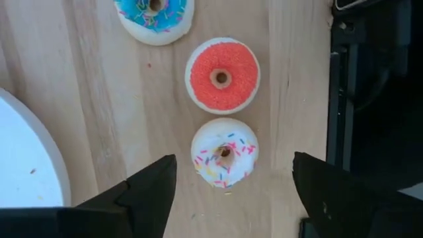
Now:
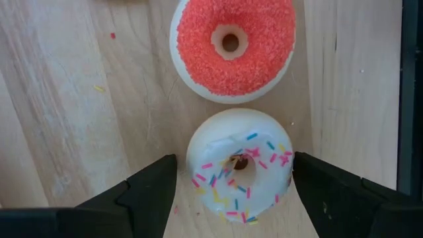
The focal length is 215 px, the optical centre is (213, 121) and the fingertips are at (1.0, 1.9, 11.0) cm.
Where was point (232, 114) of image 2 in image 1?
[220, 121]
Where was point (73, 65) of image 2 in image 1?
[122, 81]
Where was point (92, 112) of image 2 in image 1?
[130, 111]
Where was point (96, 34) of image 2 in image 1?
[138, 63]
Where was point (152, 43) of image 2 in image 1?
[173, 71]
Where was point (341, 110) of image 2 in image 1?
[290, 124]
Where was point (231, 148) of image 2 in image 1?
[218, 142]
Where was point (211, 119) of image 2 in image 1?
[206, 124]
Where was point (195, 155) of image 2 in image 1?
[196, 144]
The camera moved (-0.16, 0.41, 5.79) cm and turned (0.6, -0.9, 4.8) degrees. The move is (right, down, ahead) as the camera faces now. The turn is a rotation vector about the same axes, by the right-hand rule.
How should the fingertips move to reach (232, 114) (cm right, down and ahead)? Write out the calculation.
Same point in image 1: (220, 121)
Lens distortion: small
Without the rotation = (220, 121) rotated by (-0.6, 0.9, -4.8) degrees = (223, 123)
Disparity in x = 223 - 232 = -9 px, too small to triangulate
Depth by eye ~ 9.3 cm
Right of the camera = (x - centre x) * depth / focal length = (232 - 213) * 9.3 / 215 = 0.8 cm
Down from the camera = (y - centre y) * depth / focal length = (114 - 121) * 9.3 / 215 = -0.3 cm
From the fingertips = (right, down, depth) - fingertips = (0.8, -0.3, 9.3) - (1.0, 1.9, 11.0) = (-0.2, -2.2, -1.7) cm
Between the fingers? no
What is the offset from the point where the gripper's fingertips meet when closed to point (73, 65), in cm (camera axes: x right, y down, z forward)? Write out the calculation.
Same point in image 1: (122, 81)
Lens distortion: small
Without the rotation = (122, 81) rotated by (-0.6, 0.9, -4.8) degrees = (123, 91)
Disparity in x = 123 - 73 = 50 px
Pixels from centre = 123 - 213 = -90 px
Depth = (focal length * move right - pixels from centre * move ahead) / disparity = (215 * (-0.16) - (-90) * 5.79) / 50 = (-34.4 - (-521.1)) / 50 = 486.7 / 50 = 9.7 cm
Right of the camera = (x - centre x) * depth / focal length = (73 - 213) * 9.7 / 215 = -6.3 cm
Down from the camera = (y - centre y) * depth / focal length = (65 - 121) * 9.7 / 215 = -2.5 cm
From the fingertips = (right, down, depth) - fingertips = (-6.3, -2.5, 9.7) - (1.0, 1.9, 11.0) = (-7.3, -4.4, -1.3) cm
Between the fingers? no
